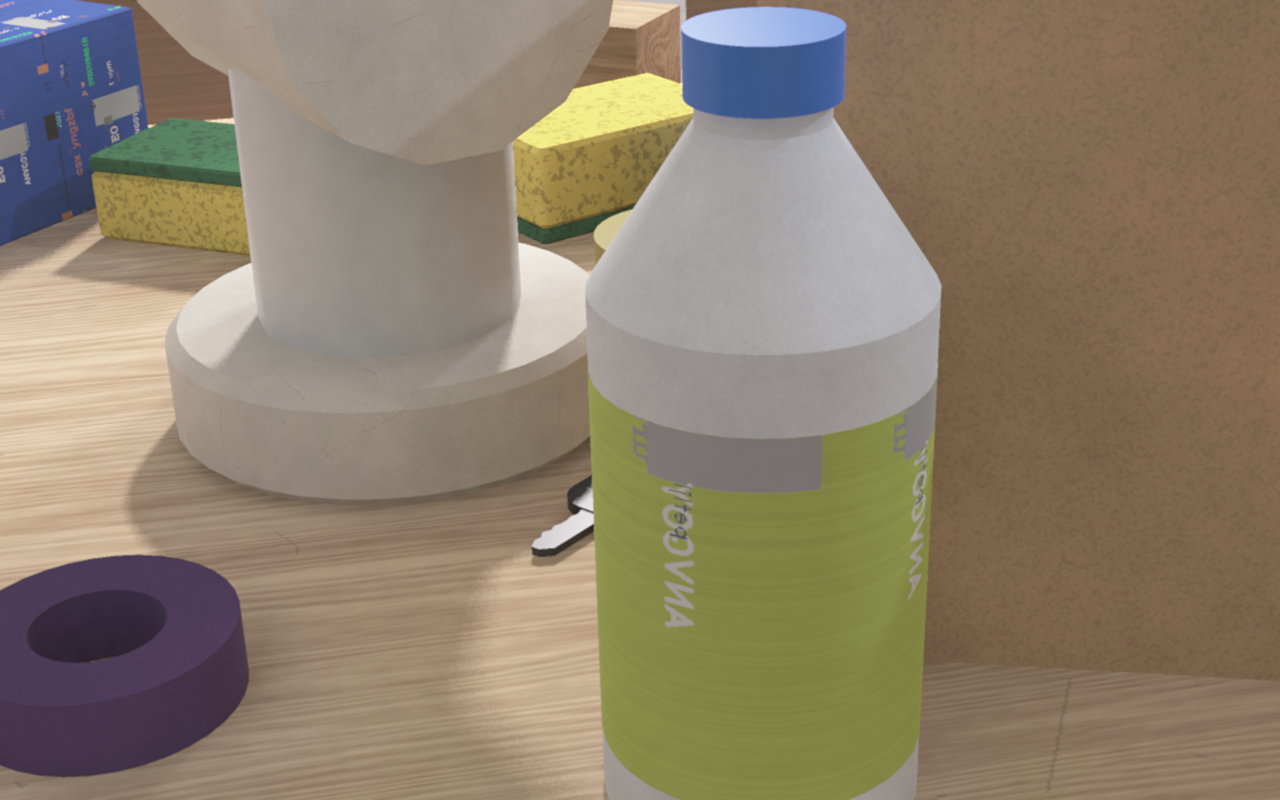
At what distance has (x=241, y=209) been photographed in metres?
0.696

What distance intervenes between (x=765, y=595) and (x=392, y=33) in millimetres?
201

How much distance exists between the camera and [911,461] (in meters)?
0.346

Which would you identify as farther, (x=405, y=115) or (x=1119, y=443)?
(x=405, y=115)

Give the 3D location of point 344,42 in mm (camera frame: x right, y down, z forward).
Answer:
(-75, -91, 462)

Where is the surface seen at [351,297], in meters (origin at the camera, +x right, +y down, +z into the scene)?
(-0.082, -0.029, 0.519)

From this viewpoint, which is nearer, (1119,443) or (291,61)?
(1119,443)

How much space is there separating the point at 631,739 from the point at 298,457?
0.174 m

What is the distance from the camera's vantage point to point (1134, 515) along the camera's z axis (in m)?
0.416

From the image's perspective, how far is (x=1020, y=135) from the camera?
1.256 ft

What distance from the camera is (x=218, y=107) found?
345.3cm

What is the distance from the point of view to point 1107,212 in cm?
38.7

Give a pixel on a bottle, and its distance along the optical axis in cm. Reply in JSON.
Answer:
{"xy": [762, 443], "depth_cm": 33.0}

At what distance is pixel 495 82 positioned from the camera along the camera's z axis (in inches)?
19.31

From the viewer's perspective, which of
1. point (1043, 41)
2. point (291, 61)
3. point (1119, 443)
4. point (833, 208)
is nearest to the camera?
point (833, 208)

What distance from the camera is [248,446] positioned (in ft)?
1.697

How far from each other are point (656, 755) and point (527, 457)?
6.69 inches
